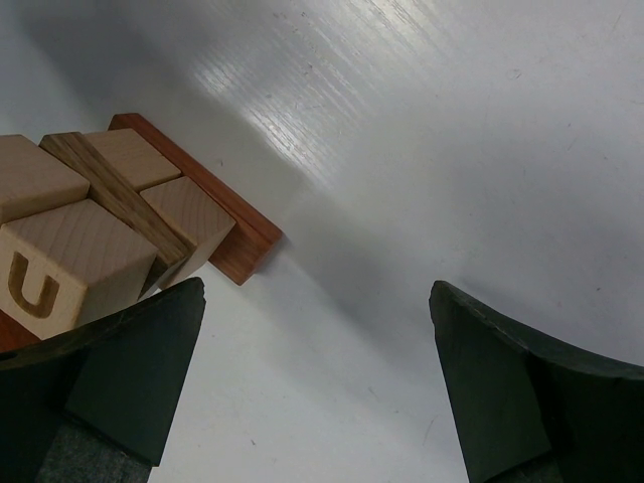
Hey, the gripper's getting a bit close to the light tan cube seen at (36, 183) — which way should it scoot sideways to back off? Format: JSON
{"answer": "right"}
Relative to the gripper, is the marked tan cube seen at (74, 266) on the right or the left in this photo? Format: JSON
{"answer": "left"}
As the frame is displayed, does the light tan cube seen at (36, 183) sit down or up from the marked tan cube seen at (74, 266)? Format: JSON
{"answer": "up"}
